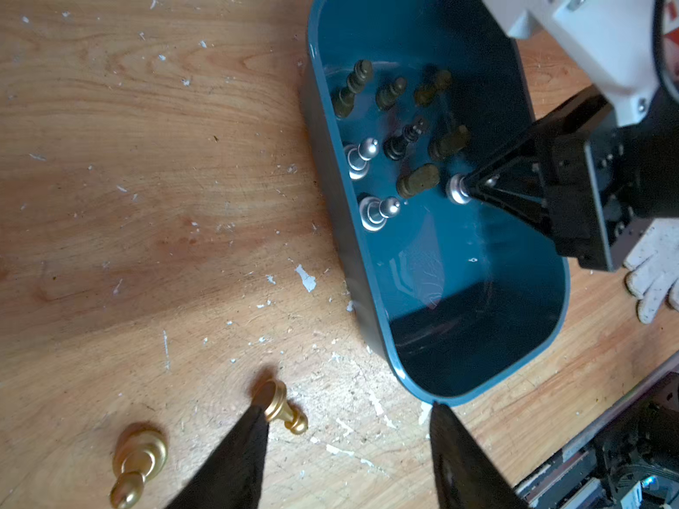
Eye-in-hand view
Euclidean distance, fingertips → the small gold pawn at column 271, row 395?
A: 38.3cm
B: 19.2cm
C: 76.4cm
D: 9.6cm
D
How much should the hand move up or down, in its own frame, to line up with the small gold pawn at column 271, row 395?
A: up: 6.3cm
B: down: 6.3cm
B
